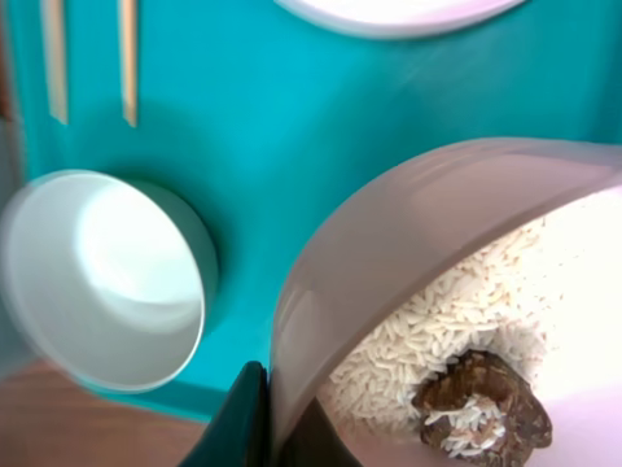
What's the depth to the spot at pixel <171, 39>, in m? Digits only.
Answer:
0.216
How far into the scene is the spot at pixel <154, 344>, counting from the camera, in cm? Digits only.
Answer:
24.4
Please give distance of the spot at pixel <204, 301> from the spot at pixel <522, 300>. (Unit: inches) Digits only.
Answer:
5.3
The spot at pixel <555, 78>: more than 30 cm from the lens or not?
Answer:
no
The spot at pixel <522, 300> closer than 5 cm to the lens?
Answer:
no
